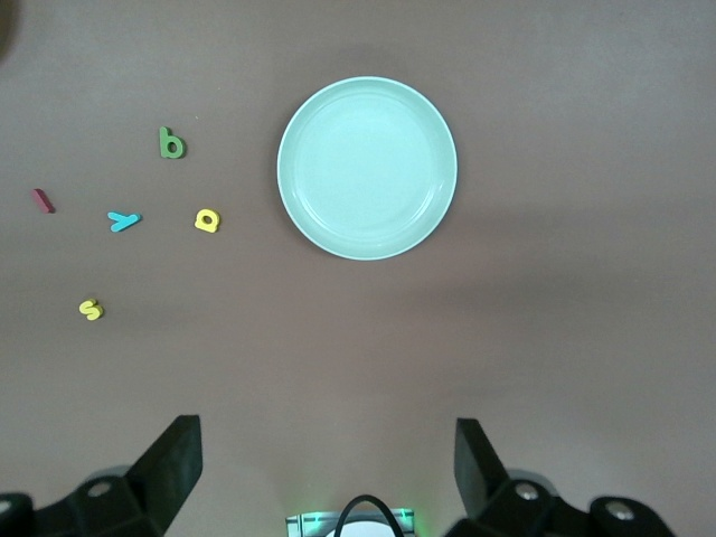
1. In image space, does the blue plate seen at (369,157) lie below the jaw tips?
no
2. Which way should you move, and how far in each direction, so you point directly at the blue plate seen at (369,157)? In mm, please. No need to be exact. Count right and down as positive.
(24, -149)
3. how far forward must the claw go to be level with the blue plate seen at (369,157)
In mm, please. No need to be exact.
346
